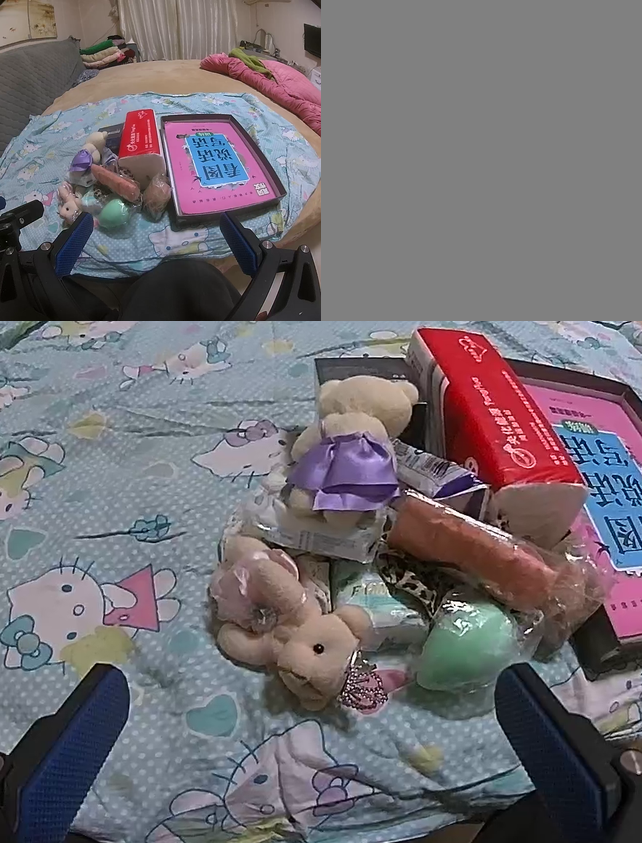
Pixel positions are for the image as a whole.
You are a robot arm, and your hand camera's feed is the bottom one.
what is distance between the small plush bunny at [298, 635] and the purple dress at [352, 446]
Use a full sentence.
The vector from the small plush bunny at [298, 635] to the purple dress at [352, 446] has a length of 102 millimetres.
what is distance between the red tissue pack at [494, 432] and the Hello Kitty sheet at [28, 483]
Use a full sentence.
The vector from the red tissue pack at [494, 432] to the Hello Kitty sheet at [28, 483] has a length of 348 millimetres.
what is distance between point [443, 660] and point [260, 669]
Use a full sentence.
The vector from point [443, 660] to point [260, 669] has a length of 100 millimetres.
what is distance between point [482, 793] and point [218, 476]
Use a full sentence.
The vector from point [482, 793] to point [218, 476] has a length of 283 millimetres.
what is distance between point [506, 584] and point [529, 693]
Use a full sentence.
The vector from point [506, 584] to point [529, 693] has a length of 139 millimetres.
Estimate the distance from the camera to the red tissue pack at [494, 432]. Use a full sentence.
The estimated depth of the red tissue pack at [494, 432] from the camera is 244 millimetres.
